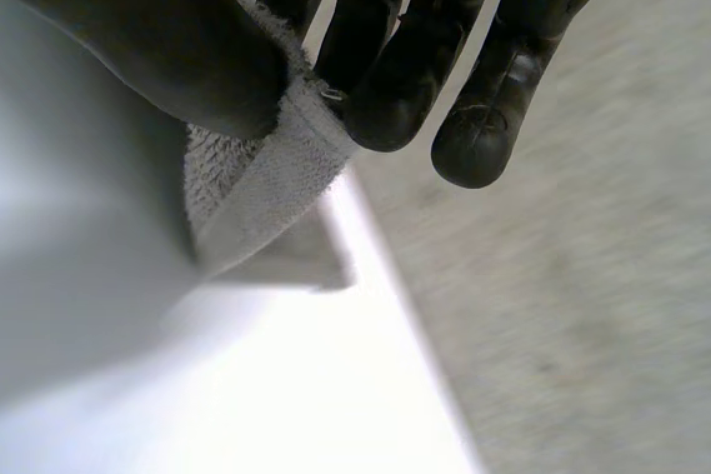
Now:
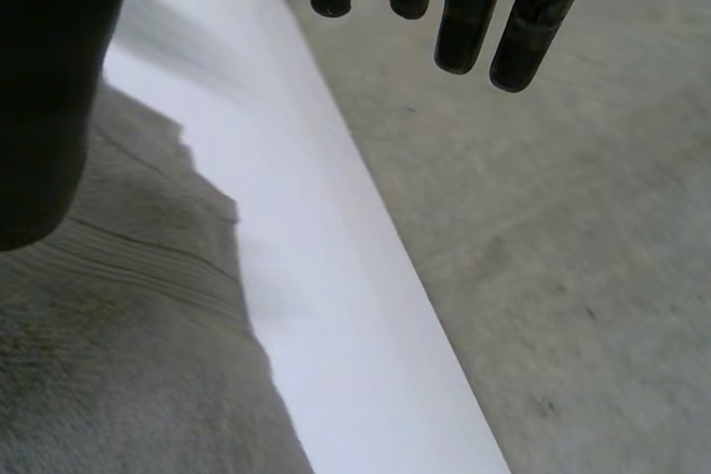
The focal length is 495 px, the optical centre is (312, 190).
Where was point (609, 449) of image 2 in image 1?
[488, 230]
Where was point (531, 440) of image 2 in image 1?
[412, 230]
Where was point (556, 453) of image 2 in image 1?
[436, 240]
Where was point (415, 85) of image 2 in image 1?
out of view
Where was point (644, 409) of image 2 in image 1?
[526, 185]
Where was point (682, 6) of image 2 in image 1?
out of view
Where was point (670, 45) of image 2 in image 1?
out of view
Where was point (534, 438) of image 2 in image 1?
[415, 228]
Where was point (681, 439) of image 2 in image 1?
[559, 210]
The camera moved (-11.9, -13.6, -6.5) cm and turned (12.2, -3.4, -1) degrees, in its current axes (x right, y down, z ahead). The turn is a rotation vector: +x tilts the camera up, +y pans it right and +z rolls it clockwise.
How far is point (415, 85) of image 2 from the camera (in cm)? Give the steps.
In image 1: out of view, so can't triangulate
Depth by eye ≈ 72.7 cm
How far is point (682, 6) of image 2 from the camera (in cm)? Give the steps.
In image 1: out of view, so can't triangulate
Depth by eye ≈ 56.3 cm
